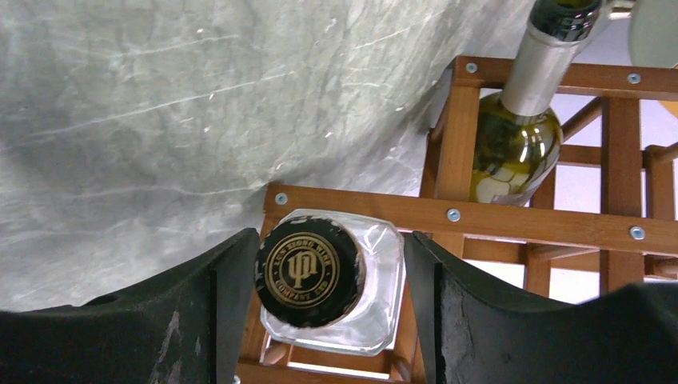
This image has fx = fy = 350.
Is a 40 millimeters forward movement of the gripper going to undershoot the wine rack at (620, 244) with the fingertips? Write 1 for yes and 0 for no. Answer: 0
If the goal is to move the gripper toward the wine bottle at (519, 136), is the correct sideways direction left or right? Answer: Right
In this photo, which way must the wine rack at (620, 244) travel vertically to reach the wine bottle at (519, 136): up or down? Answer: Up
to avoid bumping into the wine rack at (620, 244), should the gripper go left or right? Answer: Left
